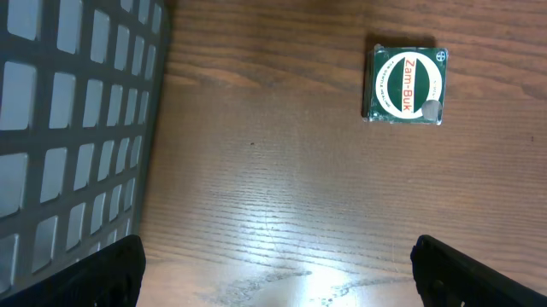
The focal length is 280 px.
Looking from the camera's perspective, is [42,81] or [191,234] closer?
[42,81]

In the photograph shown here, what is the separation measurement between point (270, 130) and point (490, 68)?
0.21 m

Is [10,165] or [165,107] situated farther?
[165,107]

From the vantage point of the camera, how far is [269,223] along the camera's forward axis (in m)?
0.28

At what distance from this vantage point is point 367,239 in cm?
27.3

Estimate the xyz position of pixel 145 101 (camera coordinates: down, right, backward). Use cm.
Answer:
(-4.6, -11.5, -24.3)

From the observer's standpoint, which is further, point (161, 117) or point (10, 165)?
point (161, 117)

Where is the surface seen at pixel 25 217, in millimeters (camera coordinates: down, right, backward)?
(29, -116, -126)

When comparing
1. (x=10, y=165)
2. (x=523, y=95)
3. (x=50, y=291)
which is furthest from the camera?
(x=523, y=95)

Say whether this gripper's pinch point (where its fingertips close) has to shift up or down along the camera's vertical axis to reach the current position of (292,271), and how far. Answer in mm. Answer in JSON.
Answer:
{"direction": "down", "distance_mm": 86}

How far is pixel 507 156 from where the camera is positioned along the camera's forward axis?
10.11 inches

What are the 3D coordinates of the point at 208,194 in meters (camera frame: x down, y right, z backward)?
(0.040, -0.067, -0.278)

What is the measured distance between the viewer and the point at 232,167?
0.27 meters

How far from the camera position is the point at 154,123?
27.4cm

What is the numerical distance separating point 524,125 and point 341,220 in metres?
0.19

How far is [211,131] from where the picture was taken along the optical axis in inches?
10.71

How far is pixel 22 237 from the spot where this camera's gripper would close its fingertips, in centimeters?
12.0

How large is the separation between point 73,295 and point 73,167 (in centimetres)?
11.4

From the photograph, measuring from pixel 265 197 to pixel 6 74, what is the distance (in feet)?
0.68

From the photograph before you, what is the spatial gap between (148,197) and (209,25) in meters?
0.18

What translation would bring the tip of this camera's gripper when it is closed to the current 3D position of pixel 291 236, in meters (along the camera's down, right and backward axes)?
(0.049, 0.017, -0.182)

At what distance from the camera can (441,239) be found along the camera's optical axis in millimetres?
268

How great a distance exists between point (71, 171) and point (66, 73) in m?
0.06

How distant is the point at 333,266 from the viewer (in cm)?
27.8

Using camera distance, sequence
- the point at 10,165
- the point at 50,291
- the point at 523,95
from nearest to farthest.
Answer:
the point at 50,291
the point at 10,165
the point at 523,95

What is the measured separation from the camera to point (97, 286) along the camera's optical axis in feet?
0.25

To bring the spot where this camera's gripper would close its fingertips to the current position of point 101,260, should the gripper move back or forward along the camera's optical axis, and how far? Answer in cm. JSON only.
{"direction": "back", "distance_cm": 1.8}
